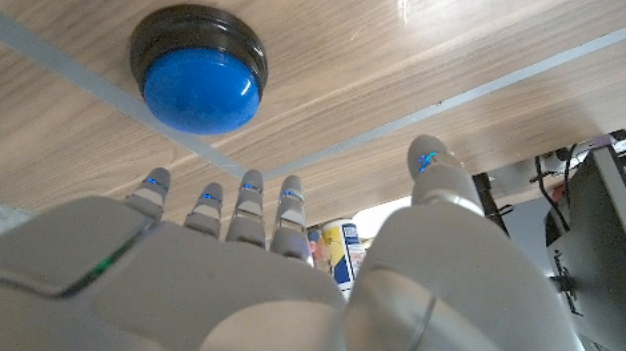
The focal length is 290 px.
| larger camera distance the blue button at (197, 71) or the surface at (544, 125) | the surface at (544, 125) |
| the surface at (413, 61) observed depth | 241 millimetres |
| distance from camera to the surface at (613, 121) | 420 millimetres |
| camera-to-surface at (132, 12) distance | 164 millimetres |
